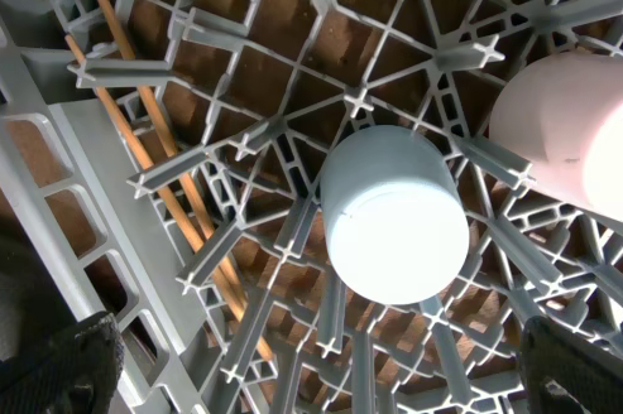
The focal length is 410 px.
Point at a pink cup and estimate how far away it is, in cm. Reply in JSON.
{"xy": [602, 125], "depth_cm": 14.8}
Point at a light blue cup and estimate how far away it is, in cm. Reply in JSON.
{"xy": [393, 213], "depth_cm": 16.2}
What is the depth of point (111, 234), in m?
0.229
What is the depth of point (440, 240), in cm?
16.3
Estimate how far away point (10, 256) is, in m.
0.312
